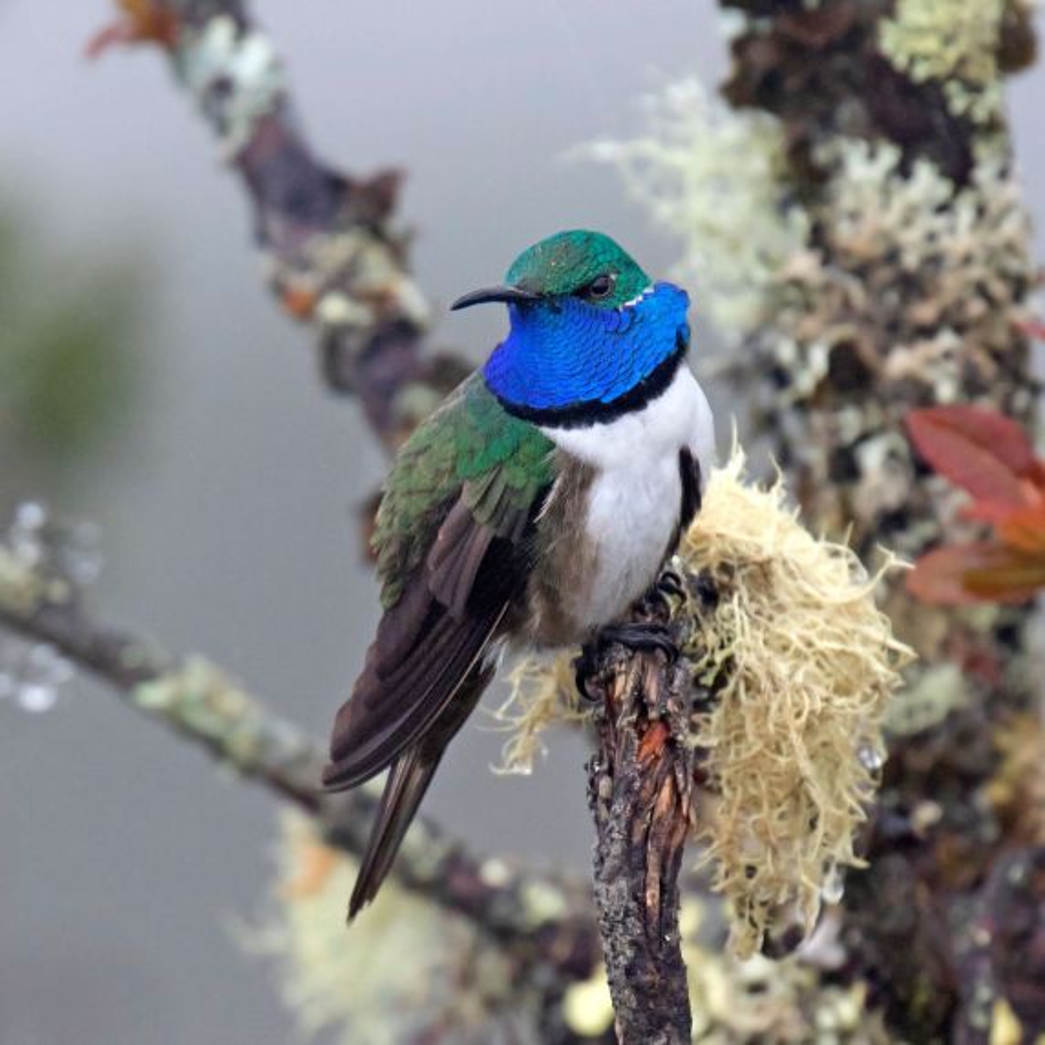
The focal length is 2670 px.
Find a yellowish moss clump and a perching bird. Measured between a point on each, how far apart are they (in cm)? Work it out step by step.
Yellowish moss clump: at (786, 700), depth ≈ 39.0 cm
Perching bird: at (521, 510), depth ≈ 39.7 cm
Gap in the image plane ≈ 4.8 cm
Depth gap = 39.7 − 39.0 = 0.7 cm
Straight-line distance = √(gap in the image plane² + depth gap²) = √(4.8² + 0.7²) = 4.9 cm
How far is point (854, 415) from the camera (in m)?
0.455
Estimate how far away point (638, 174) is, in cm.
48.2
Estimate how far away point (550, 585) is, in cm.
40.1
